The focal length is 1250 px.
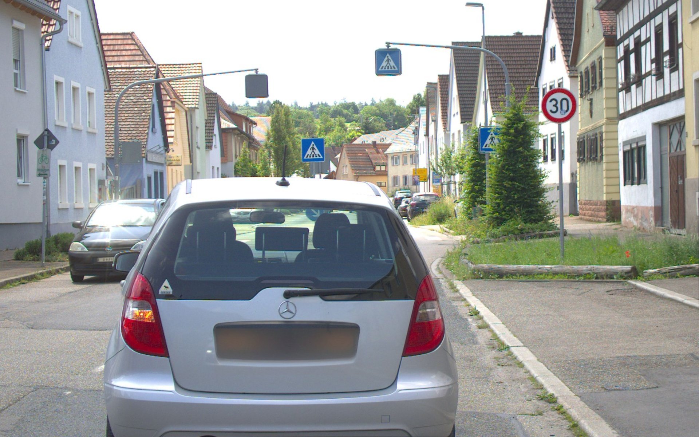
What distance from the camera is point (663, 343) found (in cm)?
1194

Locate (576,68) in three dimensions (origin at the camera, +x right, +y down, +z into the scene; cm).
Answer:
(1028, -647, 5593)

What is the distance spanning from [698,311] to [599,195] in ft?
113

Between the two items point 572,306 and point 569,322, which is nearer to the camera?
point 569,322

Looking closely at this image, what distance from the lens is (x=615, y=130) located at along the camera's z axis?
4360cm

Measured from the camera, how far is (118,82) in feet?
145

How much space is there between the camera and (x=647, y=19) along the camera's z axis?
3619 cm

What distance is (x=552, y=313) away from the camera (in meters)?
15.2

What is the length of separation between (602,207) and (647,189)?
33.7 feet

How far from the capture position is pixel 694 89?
30100mm

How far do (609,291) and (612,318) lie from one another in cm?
364

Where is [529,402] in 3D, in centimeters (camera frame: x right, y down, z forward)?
(134, 138, 919)

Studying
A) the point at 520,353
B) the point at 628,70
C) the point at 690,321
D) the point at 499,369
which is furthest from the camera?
the point at 628,70

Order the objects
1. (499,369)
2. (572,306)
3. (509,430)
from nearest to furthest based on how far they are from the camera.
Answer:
(509,430) → (499,369) → (572,306)

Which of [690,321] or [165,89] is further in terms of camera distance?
[165,89]

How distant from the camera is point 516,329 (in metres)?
13.7

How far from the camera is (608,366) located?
34.8ft

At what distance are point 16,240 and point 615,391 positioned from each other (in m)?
25.2

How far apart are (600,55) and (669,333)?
3649cm

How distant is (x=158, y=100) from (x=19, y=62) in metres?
19.1

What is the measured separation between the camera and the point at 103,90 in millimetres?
42016

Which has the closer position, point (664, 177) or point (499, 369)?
point (499, 369)

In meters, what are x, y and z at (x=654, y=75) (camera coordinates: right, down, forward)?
(8.76, -3.92, 35.57)
